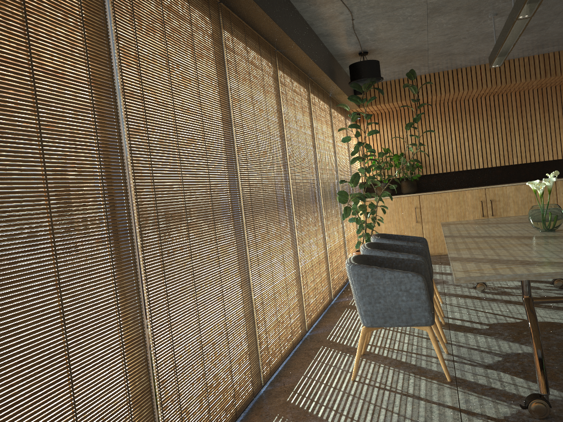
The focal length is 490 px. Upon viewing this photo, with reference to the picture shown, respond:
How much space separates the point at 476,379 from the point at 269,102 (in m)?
3.02

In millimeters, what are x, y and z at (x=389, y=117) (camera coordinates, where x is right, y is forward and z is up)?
(2362, 10660, 2049)

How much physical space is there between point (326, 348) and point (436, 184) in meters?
6.68

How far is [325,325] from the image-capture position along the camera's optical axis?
18.3 ft

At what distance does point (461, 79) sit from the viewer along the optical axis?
8.94 metres

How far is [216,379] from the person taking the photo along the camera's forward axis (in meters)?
3.11

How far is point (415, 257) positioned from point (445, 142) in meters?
6.35

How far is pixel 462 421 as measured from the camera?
9.95 feet

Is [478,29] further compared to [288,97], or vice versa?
[478,29]

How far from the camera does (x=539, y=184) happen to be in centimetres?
453

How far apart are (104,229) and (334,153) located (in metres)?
5.96

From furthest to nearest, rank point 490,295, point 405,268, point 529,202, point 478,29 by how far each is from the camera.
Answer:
point 529,202
point 478,29
point 490,295
point 405,268

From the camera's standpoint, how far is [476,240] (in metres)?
4.40

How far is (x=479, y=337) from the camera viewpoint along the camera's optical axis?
4575mm

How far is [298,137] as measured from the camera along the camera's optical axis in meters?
5.74

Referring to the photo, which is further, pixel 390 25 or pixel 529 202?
pixel 529 202

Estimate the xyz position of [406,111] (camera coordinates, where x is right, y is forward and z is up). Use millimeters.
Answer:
(2656, 10355, 2119)

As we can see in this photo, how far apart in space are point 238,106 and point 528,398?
9.55 ft

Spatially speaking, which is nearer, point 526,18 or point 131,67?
point 131,67

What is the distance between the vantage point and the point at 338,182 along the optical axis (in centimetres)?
797

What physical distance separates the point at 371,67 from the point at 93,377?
6.06 m

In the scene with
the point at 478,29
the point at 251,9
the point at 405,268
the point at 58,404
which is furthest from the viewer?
the point at 478,29

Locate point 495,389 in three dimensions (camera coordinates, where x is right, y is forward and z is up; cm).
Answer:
(150, 342, -126)
